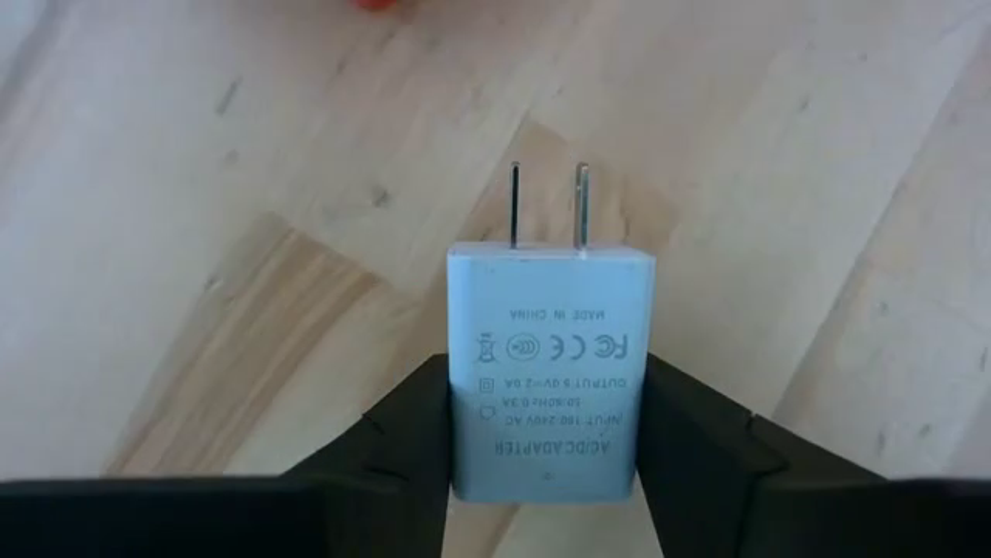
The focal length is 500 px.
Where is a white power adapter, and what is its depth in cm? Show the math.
Position in the image: (548, 303)
Edges: (449, 334), (648, 334)
Apparent size = 648 - 449 = 199 px
Real size ~ 3.4 cm
Distance = focal length * real size / apparent size = 500 * 3.4 / 199 = 8.5 cm
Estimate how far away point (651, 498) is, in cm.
9.1
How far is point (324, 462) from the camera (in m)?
0.061
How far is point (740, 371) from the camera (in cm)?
12.2
